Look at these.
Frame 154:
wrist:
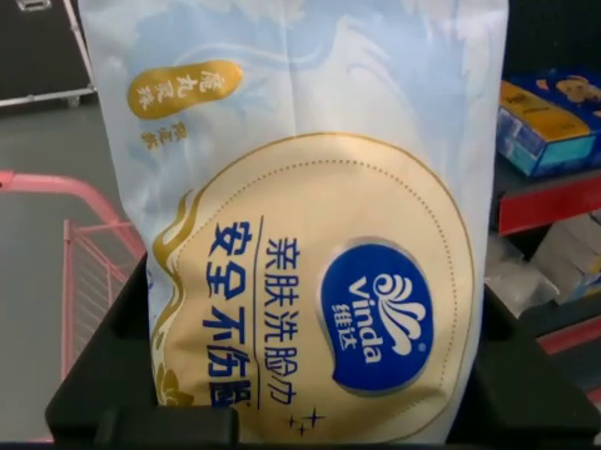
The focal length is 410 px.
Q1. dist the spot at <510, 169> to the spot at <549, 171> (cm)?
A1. 3.5 centimeters

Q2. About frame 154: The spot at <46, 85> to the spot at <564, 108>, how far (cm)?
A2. 237.0 centimeters

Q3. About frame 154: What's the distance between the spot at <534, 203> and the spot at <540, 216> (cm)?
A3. 2.0 centimeters

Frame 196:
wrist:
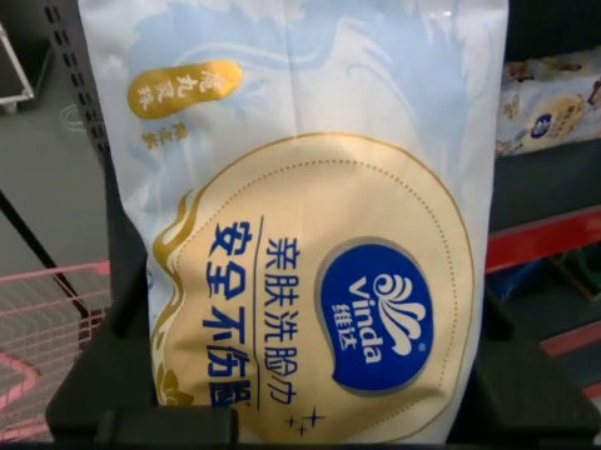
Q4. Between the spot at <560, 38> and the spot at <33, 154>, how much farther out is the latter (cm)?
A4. 138.5 centimeters

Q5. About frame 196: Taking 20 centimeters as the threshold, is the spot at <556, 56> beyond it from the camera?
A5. yes

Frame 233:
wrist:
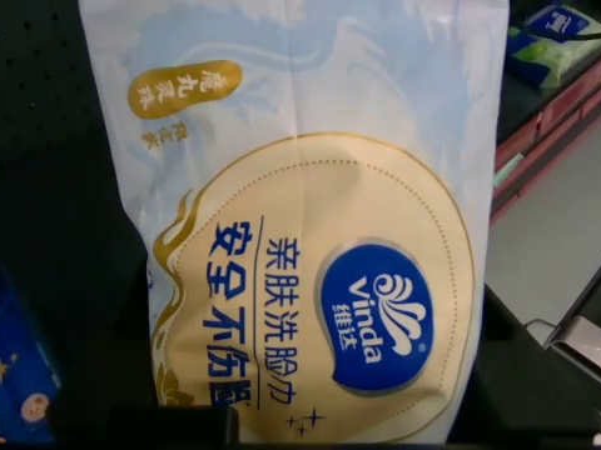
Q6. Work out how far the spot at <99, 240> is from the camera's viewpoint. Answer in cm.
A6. 36.4 centimeters

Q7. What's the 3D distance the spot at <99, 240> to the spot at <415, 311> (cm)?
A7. 35.3 centimeters

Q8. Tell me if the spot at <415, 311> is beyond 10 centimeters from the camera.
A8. no

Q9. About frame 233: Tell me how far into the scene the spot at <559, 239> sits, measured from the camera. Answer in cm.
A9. 165.1 centimeters

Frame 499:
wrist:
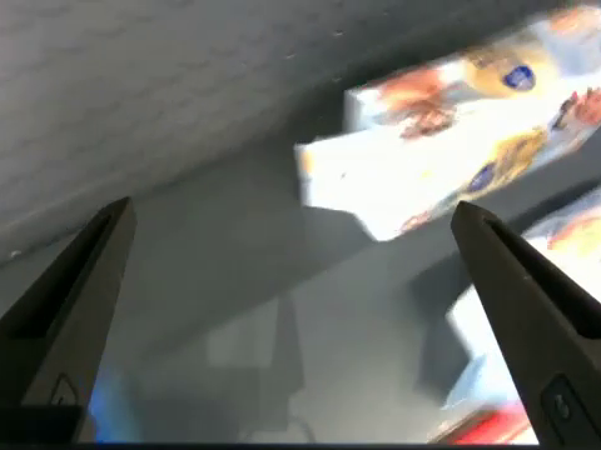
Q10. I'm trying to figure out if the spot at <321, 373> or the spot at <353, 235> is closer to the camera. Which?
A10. the spot at <321, 373>

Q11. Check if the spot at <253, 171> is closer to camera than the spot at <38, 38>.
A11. no

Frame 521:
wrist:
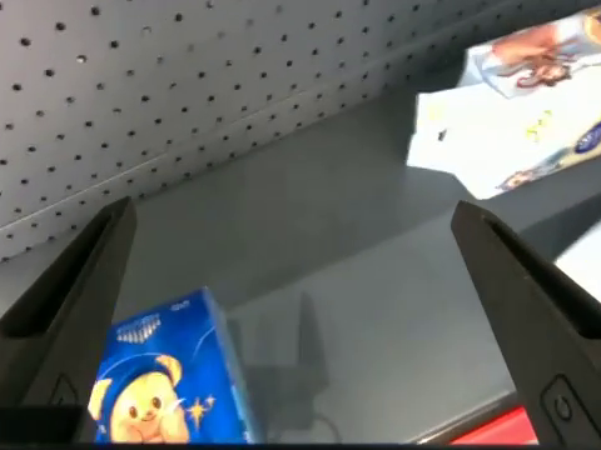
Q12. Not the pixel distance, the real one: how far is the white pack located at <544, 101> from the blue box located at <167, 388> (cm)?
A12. 29.8 centimeters

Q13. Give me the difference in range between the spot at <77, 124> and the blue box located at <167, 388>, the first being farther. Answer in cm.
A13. 6.4 centimeters

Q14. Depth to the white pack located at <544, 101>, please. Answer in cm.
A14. 27.8 centimeters

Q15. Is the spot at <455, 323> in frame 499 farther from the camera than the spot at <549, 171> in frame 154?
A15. no

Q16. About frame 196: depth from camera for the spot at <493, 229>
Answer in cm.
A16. 46.2 centimeters

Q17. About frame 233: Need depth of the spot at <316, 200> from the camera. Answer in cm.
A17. 7.3 centimeters

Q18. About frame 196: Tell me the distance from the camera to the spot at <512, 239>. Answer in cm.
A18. 45.8 centimeters

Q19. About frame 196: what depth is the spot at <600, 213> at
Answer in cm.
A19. 49.0 centimeters

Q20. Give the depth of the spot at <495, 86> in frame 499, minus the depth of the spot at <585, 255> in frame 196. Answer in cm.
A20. -60.7 centimeters

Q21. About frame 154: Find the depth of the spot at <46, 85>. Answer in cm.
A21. 207.5 centimeters

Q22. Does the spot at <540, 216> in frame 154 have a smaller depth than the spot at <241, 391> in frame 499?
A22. no

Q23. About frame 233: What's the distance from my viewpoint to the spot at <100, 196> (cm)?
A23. 38.8 centimeters

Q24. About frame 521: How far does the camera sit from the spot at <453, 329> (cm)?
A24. 30.4 centimeters

